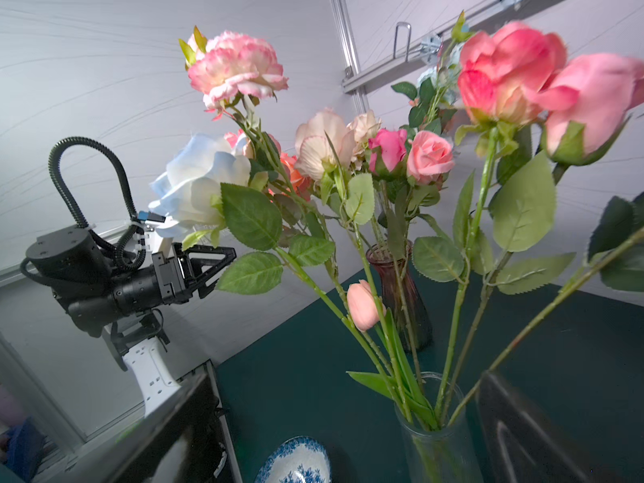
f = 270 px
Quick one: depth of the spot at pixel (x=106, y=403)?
72.3 centimeters
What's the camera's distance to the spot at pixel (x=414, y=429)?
27.5 centimeters
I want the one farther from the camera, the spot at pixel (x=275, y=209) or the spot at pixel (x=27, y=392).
The spot at pixel (x=27, y=392)
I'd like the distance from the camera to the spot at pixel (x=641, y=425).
34.5 centimeters
